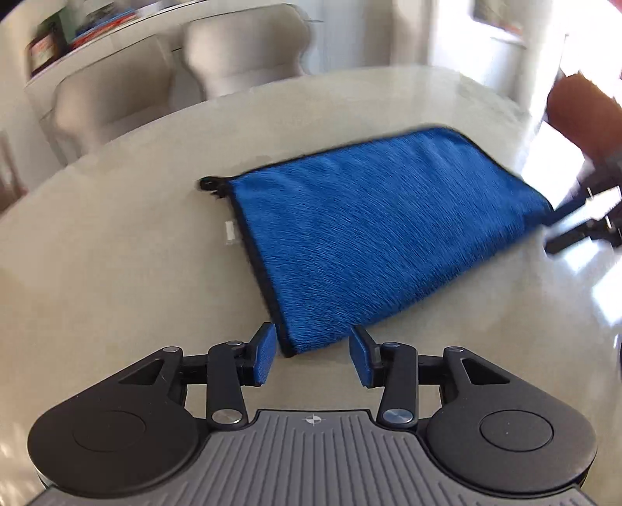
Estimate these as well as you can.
Query: So how far away from us is pixel (x=389, y=44) in this picture? Answer in inches.
Result: 43 in.
Query: How far back from the lens is pixel (x=254, y=152)? Answer in inches.
Result: 12 in.
Query: How far into the scene is pixel (x=358, y=219), counting from the camera? Answer in inches.
Result: 9 in.
